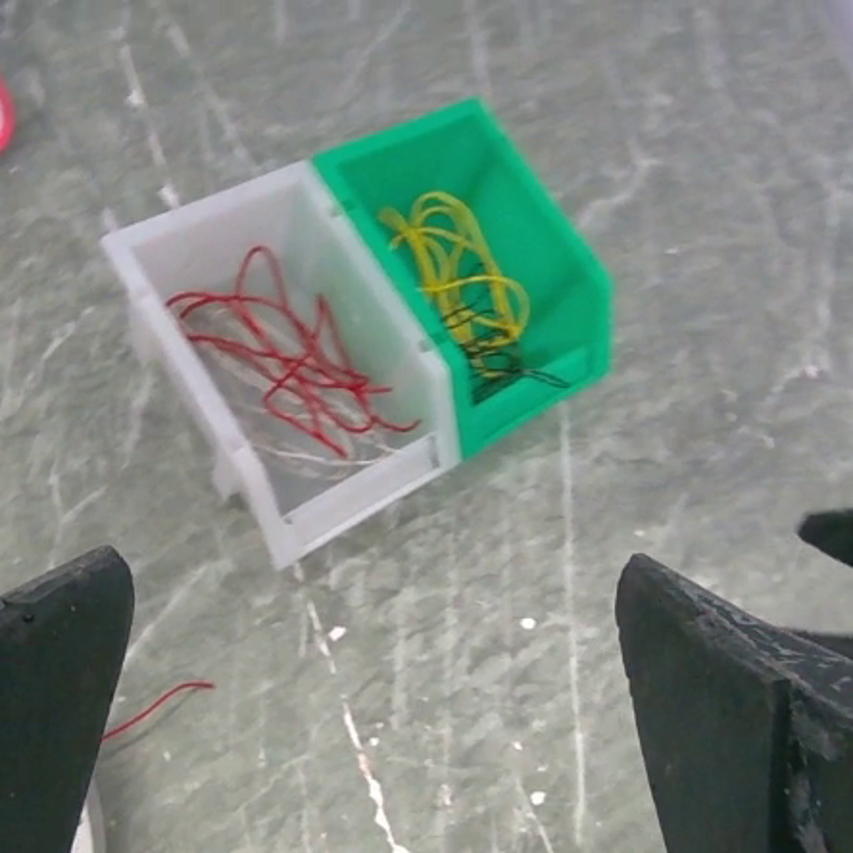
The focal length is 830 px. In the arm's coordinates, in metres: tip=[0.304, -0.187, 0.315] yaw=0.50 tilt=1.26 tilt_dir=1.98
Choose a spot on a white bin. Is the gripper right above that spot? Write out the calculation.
White bin: at (177, 250)
Spot straight below the gripper: (229, 702)
Offset right in the picture ≈ -0.051 m
Offset up in the picture ≈ 0.219 m
Picture right, in the arm's axes = (cos(yaw), sin(yaw)) = (cos(0.50), sin(0.50)) = (0.878, 0.479)
Picture up, in the arm's axes = (-sin(yaw), cos(yaw)) = (-0.479, 0.878)
Move = offset right × picture right + offset up × picture up = -0.051 × (0.878, 0.479) + 0.219 × (-0.479, 0.878) = (-0.150, 0.168) m
Goal = tip + move = (0.304, -0.187) + (-0.150, 0.168) = (0.154, -0.019) m
Length of the move = √((-0.150)² + 0.168²) = 0.225 m
Lined up (within 0.02 m)? 0.225 ≥ 0.02, so no
